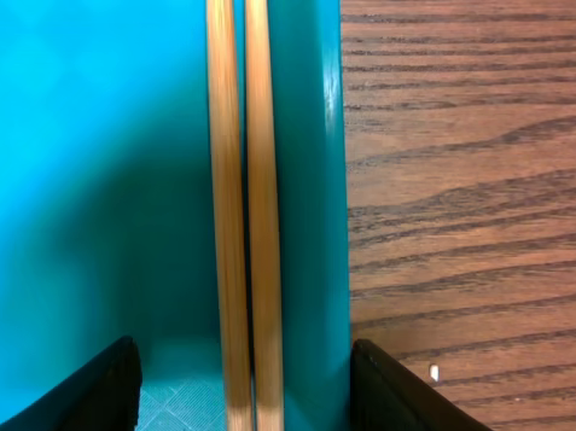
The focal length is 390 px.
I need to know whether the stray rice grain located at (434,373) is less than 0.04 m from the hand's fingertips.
No
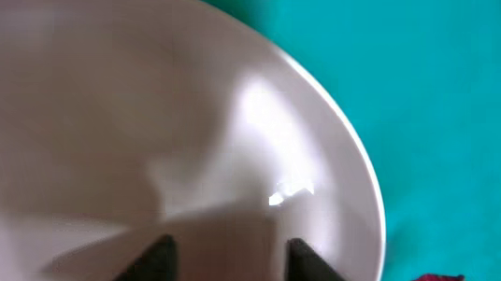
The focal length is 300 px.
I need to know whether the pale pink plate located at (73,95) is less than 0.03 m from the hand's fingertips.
No
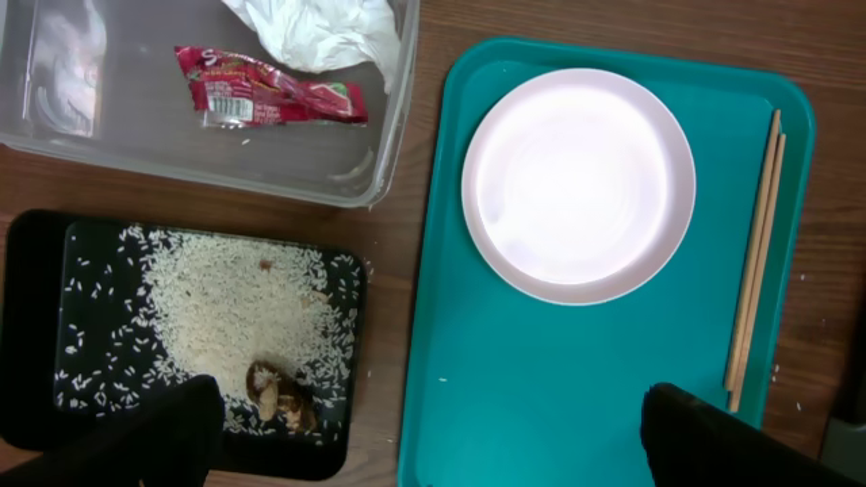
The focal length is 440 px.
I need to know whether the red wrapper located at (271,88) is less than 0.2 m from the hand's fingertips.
No
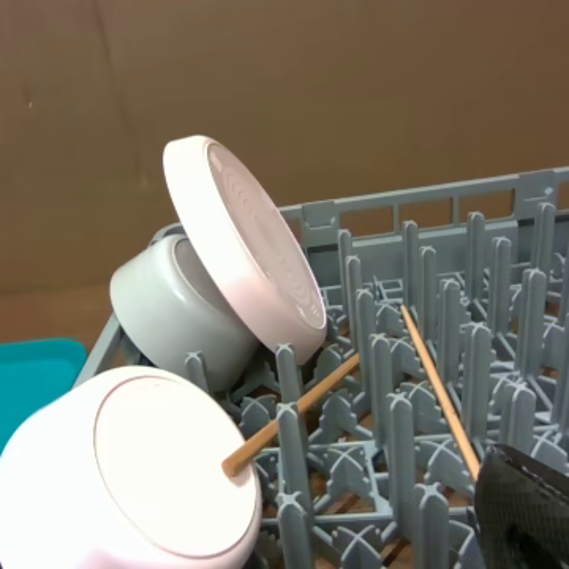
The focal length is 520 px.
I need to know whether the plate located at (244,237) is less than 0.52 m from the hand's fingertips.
Yes
